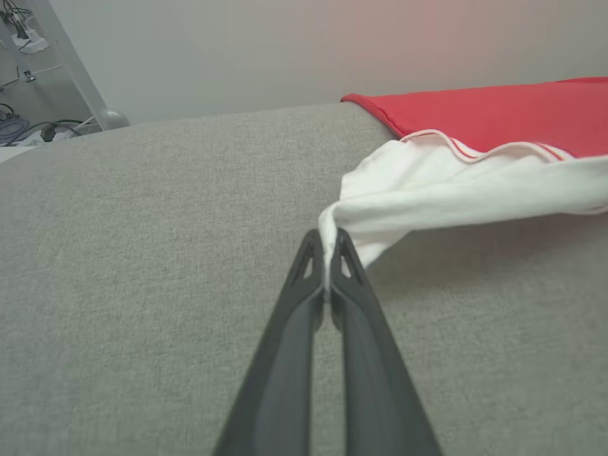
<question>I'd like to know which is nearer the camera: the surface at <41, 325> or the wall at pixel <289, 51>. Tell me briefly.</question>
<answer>The surface at <41, 325>, by the look of it.</answer>
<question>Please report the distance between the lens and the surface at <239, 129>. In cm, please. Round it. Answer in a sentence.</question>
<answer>I'd say 28 centimeters.</answer>
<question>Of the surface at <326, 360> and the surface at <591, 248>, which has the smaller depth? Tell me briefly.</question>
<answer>Looks like the surface at <326, 360>.</answer>
